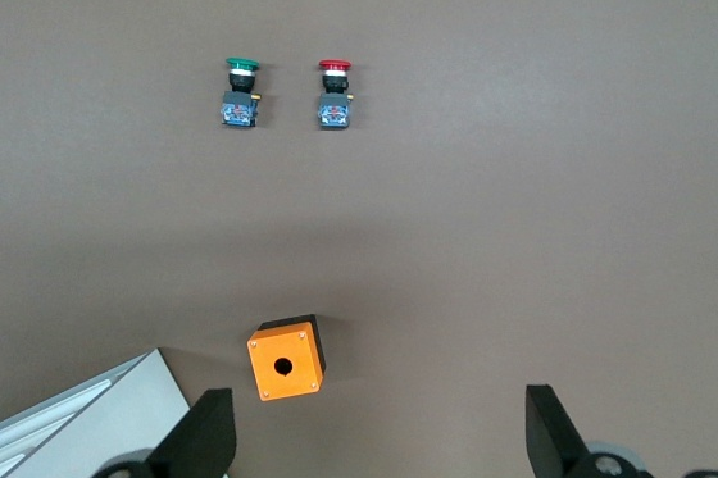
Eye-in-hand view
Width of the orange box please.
8.5 cm
